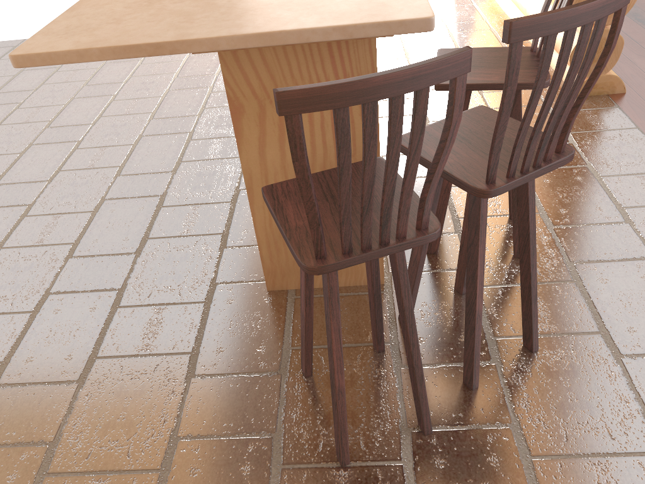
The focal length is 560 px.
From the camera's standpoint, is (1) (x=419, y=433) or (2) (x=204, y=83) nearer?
(1) (x=419, y=433)

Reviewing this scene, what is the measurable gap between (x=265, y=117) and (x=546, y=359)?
139cm

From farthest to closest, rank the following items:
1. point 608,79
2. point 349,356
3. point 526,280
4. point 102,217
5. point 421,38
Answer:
point 421,38 > point 608,79 > point 102,217 > point 349,356 > point 526,280

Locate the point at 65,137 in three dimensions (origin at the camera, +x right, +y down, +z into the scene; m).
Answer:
(-1.88, -0.76, 4.09)

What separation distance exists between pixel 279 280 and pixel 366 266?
73 cm

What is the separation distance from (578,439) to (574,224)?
4.01 ft

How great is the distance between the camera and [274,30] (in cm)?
152

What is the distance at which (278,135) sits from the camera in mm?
2081

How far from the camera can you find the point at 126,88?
4759 mm

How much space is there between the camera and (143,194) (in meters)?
3.35

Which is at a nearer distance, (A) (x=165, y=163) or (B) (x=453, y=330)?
(B) (x=453, y=330)

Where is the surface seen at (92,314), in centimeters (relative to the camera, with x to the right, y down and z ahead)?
(-105, 33, 255)

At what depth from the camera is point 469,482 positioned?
1.77 meters

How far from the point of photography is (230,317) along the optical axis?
8.03 feet

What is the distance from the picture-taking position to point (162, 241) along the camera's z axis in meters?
2.95

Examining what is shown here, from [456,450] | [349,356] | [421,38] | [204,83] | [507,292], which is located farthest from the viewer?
[421,38]

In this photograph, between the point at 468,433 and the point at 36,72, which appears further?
the point at 36,72

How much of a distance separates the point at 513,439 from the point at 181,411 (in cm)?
119

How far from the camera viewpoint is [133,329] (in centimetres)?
245

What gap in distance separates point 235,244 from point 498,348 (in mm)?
1387

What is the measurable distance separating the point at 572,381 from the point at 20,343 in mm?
2268

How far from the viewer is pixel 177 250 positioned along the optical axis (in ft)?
9.43

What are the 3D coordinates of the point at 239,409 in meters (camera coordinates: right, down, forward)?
(-0.31, 0.62, 2.07)
